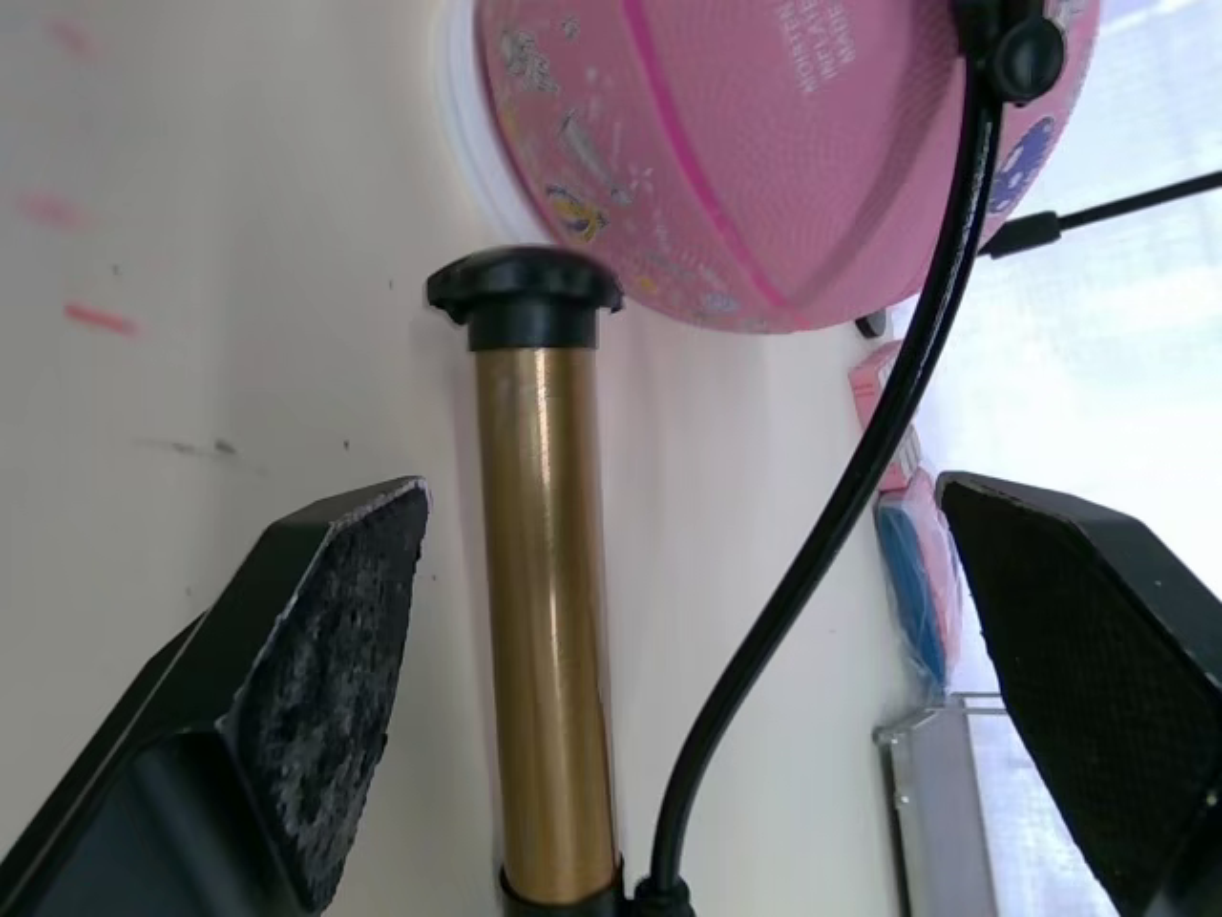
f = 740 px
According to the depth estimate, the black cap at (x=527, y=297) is 17.7 cm from the camera.
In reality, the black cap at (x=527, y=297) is 2.4 cm wide.
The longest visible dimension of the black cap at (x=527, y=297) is 5.0 cm.
